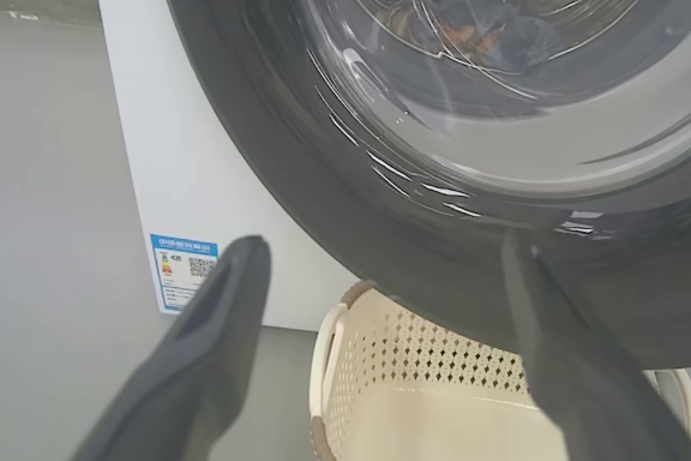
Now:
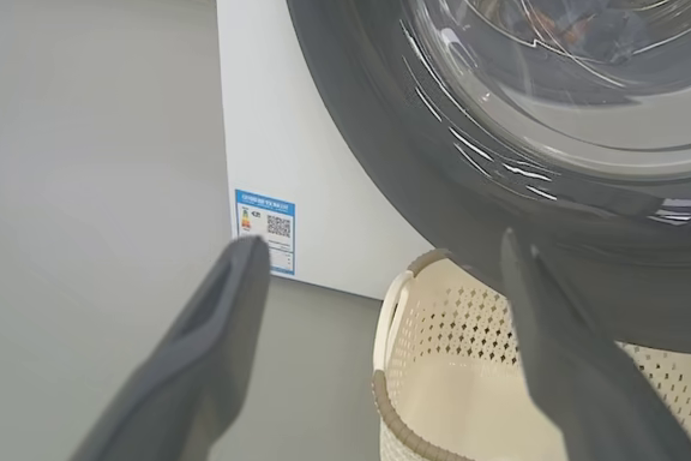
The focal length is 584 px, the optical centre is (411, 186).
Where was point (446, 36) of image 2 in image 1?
[349, 57]
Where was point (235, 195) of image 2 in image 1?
[151, 240]
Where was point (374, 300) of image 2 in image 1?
[309, 337]
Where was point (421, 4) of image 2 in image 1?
[326, 23]
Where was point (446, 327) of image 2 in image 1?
[389, 353]
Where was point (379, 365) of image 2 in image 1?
[317, 410]
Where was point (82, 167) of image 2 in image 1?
out of view
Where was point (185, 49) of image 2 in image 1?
[94, 84]
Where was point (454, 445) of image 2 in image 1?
out of view
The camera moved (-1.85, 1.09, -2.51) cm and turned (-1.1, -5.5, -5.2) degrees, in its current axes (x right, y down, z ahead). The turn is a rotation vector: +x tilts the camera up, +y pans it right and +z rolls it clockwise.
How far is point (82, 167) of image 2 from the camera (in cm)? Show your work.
Same point in image 1: out of view, so can't triangulate
Estimated depth ≈ 83.1 cm
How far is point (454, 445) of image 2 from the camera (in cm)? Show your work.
Same point in image 1: out of view, so can't triangulate
Estimated depth ≈ 57.5 cm
